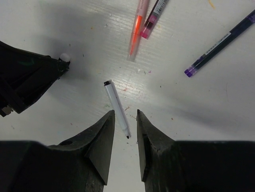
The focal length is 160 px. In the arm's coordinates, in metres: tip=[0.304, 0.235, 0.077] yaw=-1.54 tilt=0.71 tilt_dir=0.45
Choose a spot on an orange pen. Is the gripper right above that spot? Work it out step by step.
Orange pen: pixel (138, 30)
Where the gripper would land: (143, 97)
Error right in the picture ≈ -0.006 m
Error up in the picture ≈ 0.084 m
Picture right, in the arm's axes = (cos(yaw), sin(yaw)) = (cos(-1.54), sin(-1.54)) = (0.031, -1.000)
Picture up, in the arm's axes = (-sin(yaw), cos(yaw)) = (1.000, 0.031)
Move = error right · picture right + error up · picture up = -0.006 · (0.031, -1.000) + 0.084 · (1.000, 0.031) = (0.084, 0.009) m
Target = tip + move = (0.304, 0.235) + (0.084, 0.009) = (0.388, 0.244) m
Distance to move = √(0.084² + 0.009²) = 0.084 m
Lined up (within 0.02 m)? 0.084 ≥ 0.02, so no
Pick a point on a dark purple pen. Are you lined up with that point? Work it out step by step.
Dark purple pen: pixel (221, 40)
Where the gripper would land: (143, 97)
Error right in the picture ≈ 0.083 m
Error up in the picture ≈ 0.070 m
Picture right, in the arm's axes = (cos(yaw), sin(yaw)) = (cos(-1.54), sin(-1.54)) = (0.031, -1.000)
Picture up, in the arm's axes = (-sin(yaw), cos(yaw)) = (1.000, 0.031)
Move = error right · picture right + error up · picture up = 0.083 · (0.031, -1.000) + 0.070 · (1.000, 0.031) = (0.073, -0.081) m
Target = tip + move = (0.304, 0.235) + (0.073, -0.081) = (0.377, 0.154) m
Distance to move = √(0.073² + (-0.081)²) = 0.109 m
Lined up (within 0.02 m)? 0.109 ≥ 0.02, so no
